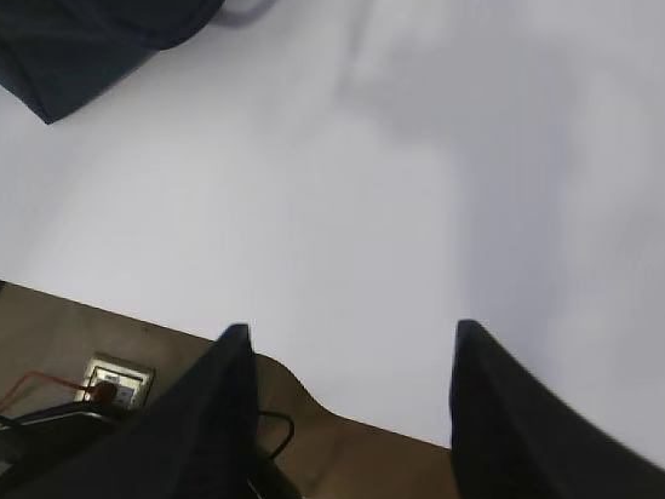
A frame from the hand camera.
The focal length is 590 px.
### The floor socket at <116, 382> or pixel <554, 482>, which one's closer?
Pixel <554, 482>.

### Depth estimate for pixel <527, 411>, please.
8.4 centimeters.

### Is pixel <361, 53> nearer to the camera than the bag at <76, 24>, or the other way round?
The bag at <76, 24>.

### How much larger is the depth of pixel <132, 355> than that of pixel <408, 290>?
82.2 centimeters.

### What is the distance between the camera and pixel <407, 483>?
122.4 centimeters.

